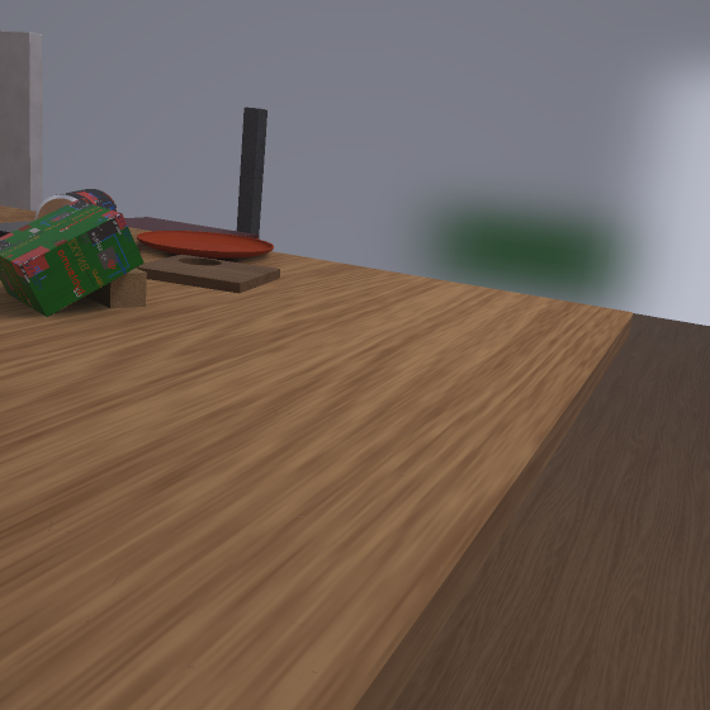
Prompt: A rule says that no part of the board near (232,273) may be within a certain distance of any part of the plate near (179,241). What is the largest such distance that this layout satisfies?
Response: 29 mm.

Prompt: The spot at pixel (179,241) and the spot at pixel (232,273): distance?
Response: 278 mm.

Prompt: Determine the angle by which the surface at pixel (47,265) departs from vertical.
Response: 0 degrees.

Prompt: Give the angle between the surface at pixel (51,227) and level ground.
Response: 27 degrees.

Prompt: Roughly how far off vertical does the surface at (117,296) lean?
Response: 0 degrees.

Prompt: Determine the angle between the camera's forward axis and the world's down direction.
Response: 75 degrees.

